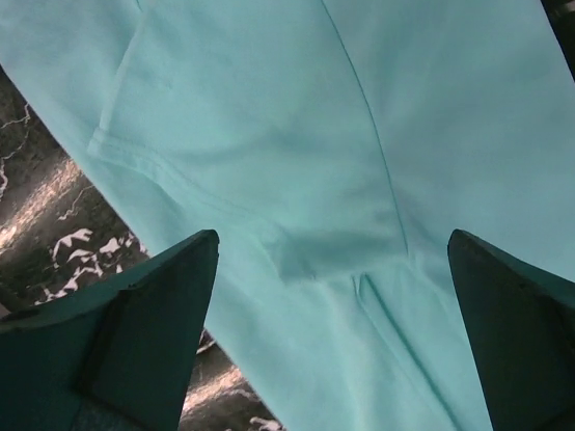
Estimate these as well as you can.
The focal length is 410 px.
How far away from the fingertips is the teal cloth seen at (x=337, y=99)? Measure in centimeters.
7

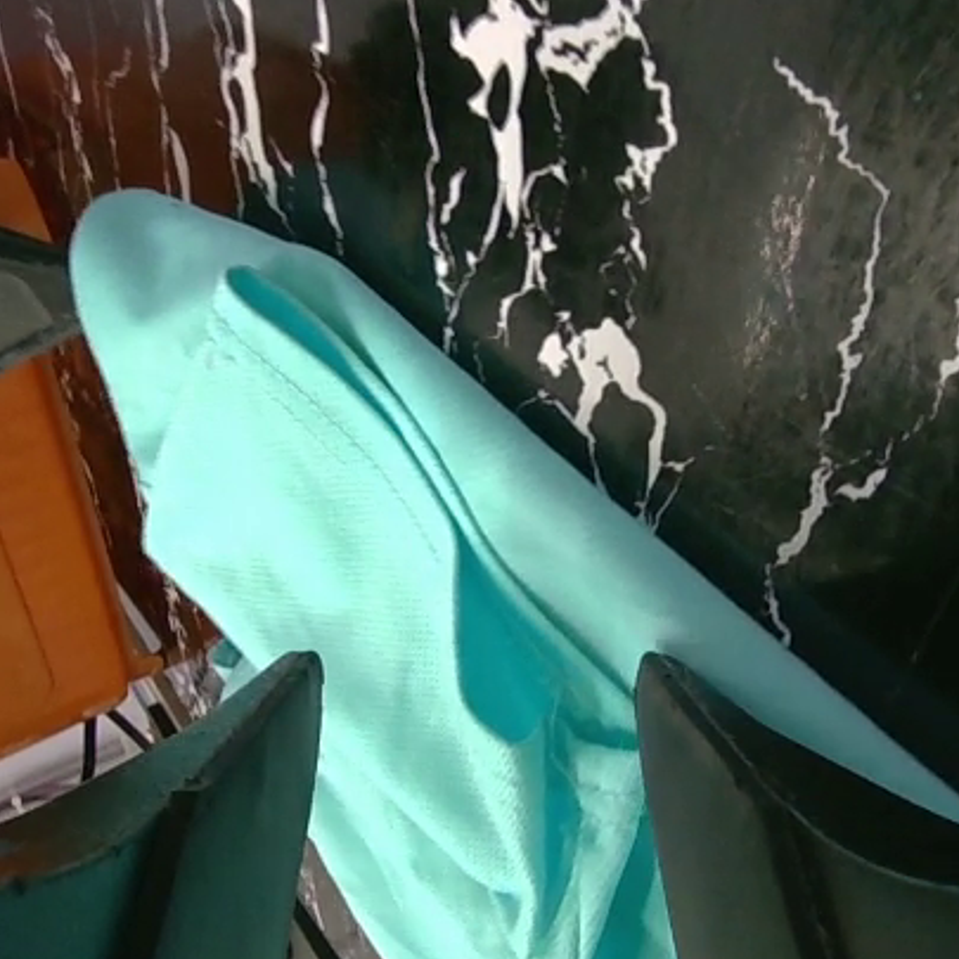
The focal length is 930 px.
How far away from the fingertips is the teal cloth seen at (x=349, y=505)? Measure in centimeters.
7

